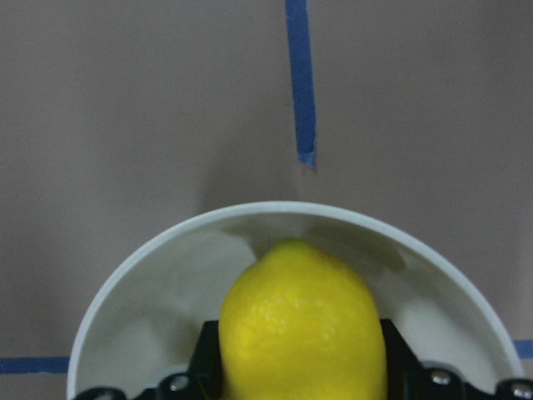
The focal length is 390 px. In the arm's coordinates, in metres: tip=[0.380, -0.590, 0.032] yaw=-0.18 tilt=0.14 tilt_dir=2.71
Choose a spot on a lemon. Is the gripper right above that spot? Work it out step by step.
Lemon: at (301, 335)
Spot straight below the gripper: (296, 339)
Offset right in the image ~ 0.004 m
Offset up in the image ~ 0.017 m
Image right, in the arm's axes = (cos(yaw), sin(yaw)) = (cos(-0.18), sin(-0.18)) = (0.984, -0.179)
Image up, in the arm's axes = (-sin(yaw), cos(yaw)) = (0.179, 0.984)
Move = offset right * image right + offset up * image up = 0.004 * (0.984, -0.179) + 0.017 * (0.179, 0.984) = (0.007, 0.016) m
Goal = tip + move = (0.380, -0.590) + (0.007, 0.016) = (0.387, -0.574) m
Length of the move = sqrt(0.007**2 + 0.016**2) = 0.017 m
Lined up (within 0.02 m)? 0.017 < 0.02, so yes
